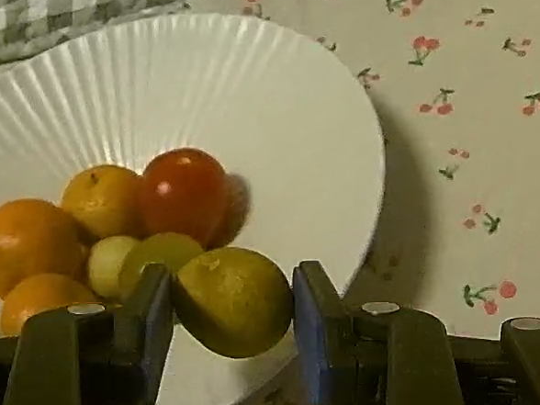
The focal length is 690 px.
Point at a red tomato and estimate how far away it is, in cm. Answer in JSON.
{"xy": [185, 185], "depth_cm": 24.3}
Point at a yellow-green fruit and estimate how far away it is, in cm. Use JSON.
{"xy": [231, 298], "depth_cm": 12.6}
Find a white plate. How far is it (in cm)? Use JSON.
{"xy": [257, 95], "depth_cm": 28.3}
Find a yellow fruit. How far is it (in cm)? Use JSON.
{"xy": [98, 194], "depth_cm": 25.8}
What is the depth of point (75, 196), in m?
0.260
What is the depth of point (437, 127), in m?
0.267
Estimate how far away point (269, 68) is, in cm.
28.4
